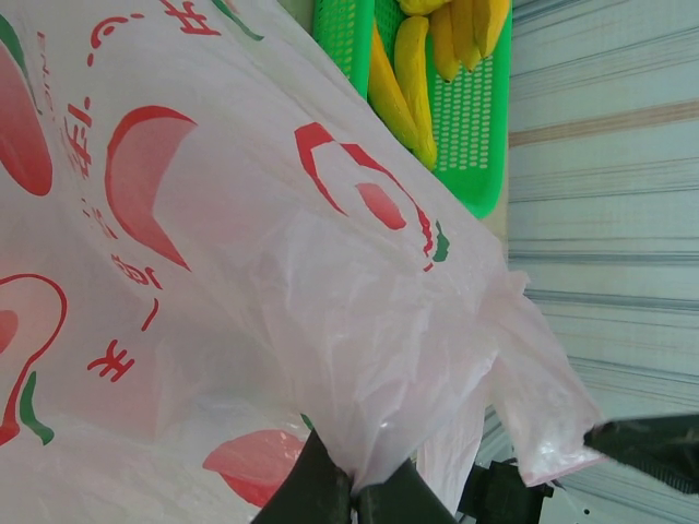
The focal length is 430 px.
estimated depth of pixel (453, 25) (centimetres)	48.5
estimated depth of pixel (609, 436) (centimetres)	13.6
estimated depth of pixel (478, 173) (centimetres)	49.9
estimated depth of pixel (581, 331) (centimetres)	75.0
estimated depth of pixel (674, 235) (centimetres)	65.7
